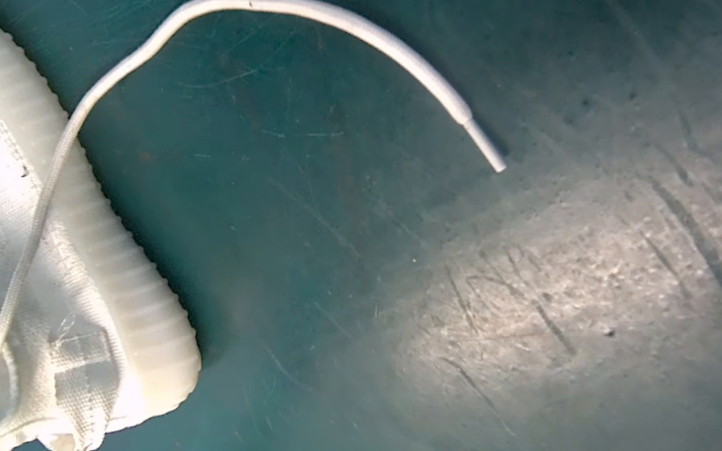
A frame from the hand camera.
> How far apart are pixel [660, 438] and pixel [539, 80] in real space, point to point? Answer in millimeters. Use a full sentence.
The straight-line distance between pixel [660, 438] and pixel [539, 80] is 119 millimeters.
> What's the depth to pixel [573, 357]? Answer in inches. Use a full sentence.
Measured from the camera, pixel [573, 357] is 7.2 inches away.
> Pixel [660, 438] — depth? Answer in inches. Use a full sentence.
Relative to the camera, pixel [660, 438] sits at a depth of 7.2 inches.
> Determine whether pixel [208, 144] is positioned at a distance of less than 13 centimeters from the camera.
Nope.
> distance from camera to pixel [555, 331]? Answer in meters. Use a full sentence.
Looking through the camera, pixel [555, 331] is about 0.183 meters away.
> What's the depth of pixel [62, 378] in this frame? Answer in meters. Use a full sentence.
The camera sees pixel [62, 378] at a depth of 0.233 meters.
